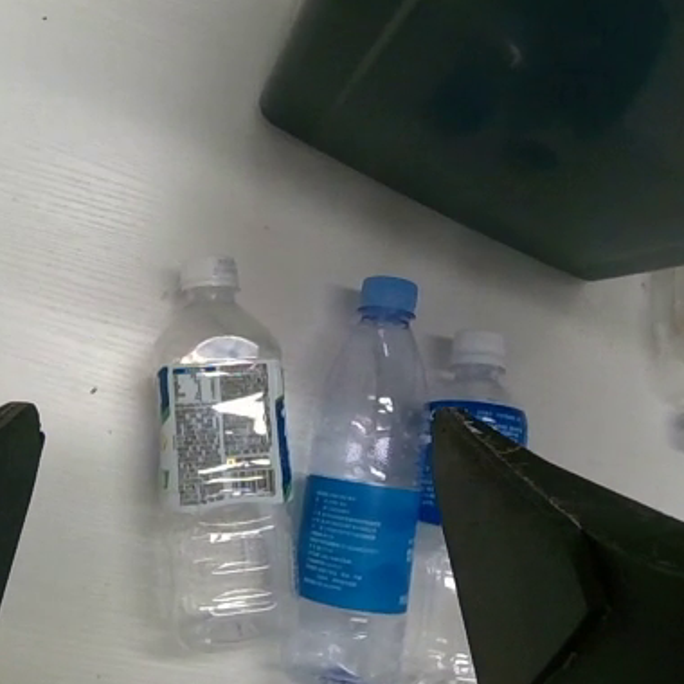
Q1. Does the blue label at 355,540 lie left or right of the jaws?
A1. Hmm, right.

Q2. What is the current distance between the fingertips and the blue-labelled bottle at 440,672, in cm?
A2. About 30.8 cm straight-line.

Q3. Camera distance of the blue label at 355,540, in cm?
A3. Approximately 35.8 cm.

